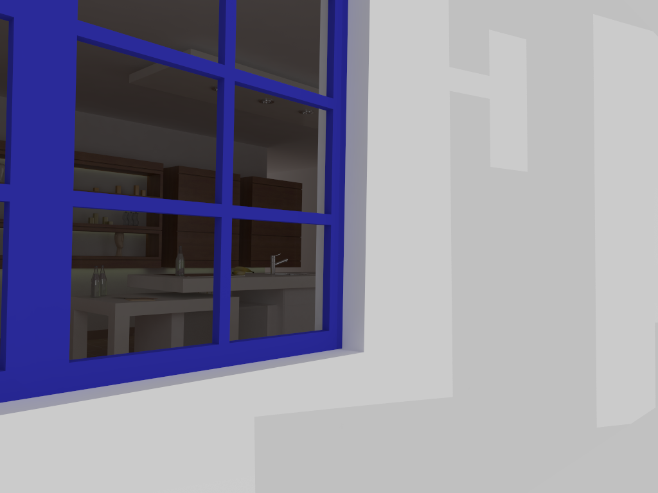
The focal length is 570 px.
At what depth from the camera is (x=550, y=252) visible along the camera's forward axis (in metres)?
2.57

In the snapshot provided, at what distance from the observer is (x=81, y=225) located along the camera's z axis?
5857 millimetres

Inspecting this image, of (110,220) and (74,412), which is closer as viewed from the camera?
(74,412)

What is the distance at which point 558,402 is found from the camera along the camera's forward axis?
2636 mm

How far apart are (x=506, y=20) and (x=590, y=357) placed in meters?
1.74

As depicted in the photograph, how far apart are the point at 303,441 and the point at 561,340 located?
1.67 meters

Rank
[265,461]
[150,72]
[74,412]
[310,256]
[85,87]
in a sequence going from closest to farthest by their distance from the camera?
1. [74,412]
2. [265,461]
3. [150,72]
4. [85,87]
5. [310,256]

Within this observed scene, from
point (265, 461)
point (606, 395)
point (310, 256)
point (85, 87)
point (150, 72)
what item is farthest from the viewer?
point (310, 256)

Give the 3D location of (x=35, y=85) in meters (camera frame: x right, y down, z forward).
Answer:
(-0.55, -0.30, 1.06)

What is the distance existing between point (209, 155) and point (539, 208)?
221 inches

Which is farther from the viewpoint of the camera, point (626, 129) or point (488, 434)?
point (626, 129)

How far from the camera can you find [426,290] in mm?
1856

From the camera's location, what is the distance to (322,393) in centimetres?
150

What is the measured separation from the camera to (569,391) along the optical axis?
8.98 feet

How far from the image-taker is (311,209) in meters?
9.90

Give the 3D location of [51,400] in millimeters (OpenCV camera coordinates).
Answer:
(-508, 283, 1043)

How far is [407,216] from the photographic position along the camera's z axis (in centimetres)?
178

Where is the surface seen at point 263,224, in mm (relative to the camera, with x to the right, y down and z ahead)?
(-878, -287, 7600)

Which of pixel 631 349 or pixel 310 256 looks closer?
pixel 631 349

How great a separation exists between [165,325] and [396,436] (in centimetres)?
281

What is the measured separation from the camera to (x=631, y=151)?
135 inches

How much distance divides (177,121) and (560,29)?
4889mm

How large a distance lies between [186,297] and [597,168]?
115 inches
